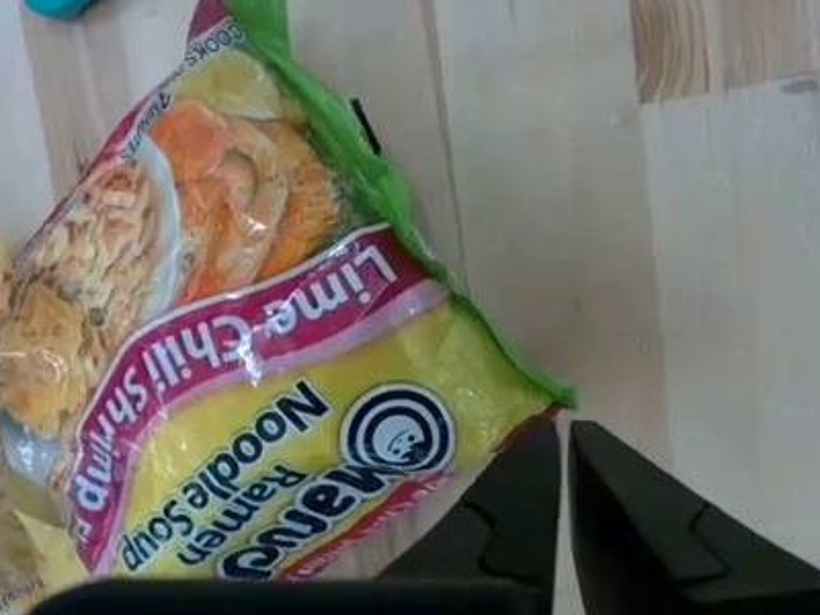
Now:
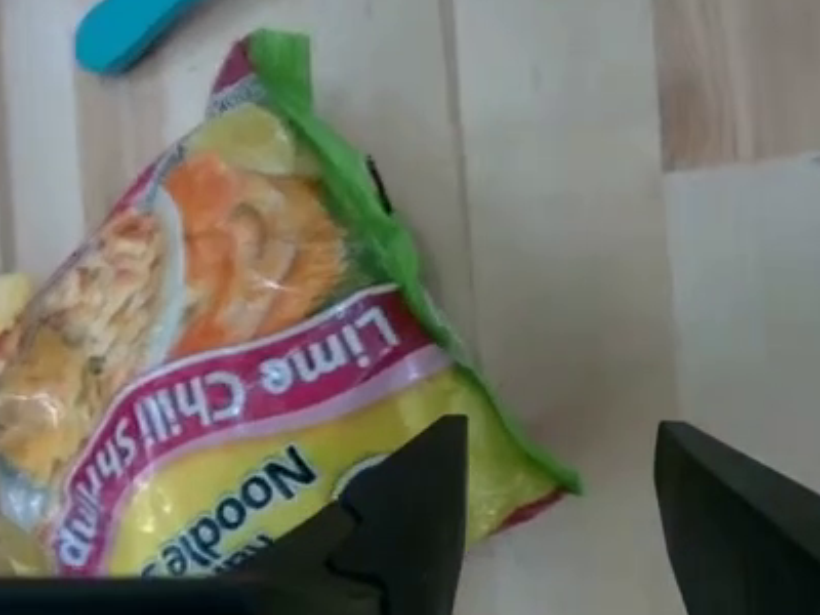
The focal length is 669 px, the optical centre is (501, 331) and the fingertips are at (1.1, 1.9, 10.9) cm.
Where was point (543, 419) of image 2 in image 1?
[535, 339]
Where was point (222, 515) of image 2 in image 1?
[239, 450]
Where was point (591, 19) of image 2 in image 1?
out of view
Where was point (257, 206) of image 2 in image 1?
[246, 151]
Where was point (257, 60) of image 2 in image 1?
[231, 2]
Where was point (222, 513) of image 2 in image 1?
[239, 448]
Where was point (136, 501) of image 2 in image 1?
[151, 444]
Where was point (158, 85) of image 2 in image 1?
[117, 28]
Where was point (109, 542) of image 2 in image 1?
[127, 484]
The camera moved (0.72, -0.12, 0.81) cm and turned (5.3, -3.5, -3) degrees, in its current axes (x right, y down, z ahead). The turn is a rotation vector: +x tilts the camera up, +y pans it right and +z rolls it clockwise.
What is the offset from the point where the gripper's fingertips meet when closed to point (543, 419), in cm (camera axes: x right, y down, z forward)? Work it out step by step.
Match in image 1: (535, 339)
Lens distortion: small
Corrected for the turn = (535, 339) rotated by (-5.3, 3.5, 3) degrees = (574, 404)
Parallax in x = 574 - 543 = 31 px
Pixels from centre = 574 - 501 = 73 px
Depth = (focal length × move right - pixels from centre × move ahead) / parallax = (669 × 0.72 - 73 × 0.81) / 31 = (481.68 - 59.13) / 31 = 422.55 / 31 = 13.6 cm
Right of the camera = (x - centre x) × depth / focal length = (543 - 501) × 13.6 / 669 = 0.9 cm
Down from the camera = (y - centre y) × depth / focal length = (419 - 331) × 13.6 / 669 = 1.8 cm
From the fingertips = (right, down, depth) - fingertips = (0.9, 1.8, 13.6) - (1.1, 1.9, 10.9) = (-0.2, -0.1, 2.7) cm
Is that point where the fingertips would close? no
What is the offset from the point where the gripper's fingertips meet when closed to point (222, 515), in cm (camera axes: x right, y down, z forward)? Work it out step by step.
Match in image 1: (239, 450)
Lens distortion: small
Corrected for the turn = (239, 450) rotated by (-5.3, 3.5, 3) degrees = (273, 499)
Parallax in x = 273 - 222 = 51 px
Pixels from centre = 273 - 501 = -228 px
Depth = (focal length × move right - pixels from centre × move ahead) / parallax = (669 × 0.72 - (-228) × 0.81) / 51 = (481.68 - (-184.68)) / 51 = 666.36 / 51 = 13.1 cm
Right of the camera = (x - centre x) × depth / focal length = (222 - 501) × 13.1 / 669 = -5.5 cm
Down from the camera = (y - centre y) × depth / focal length = (515 - 331) × 13.1 / 669 = 3.6 cm
From the fingertips = (right, down, depth) - fingertips = (-5.5, 3.6, 13.1) - (1.1, 1.9, 10.9) = (-6.6, 1.7, 2.2) cm
Is that point where the fingertips would close? no
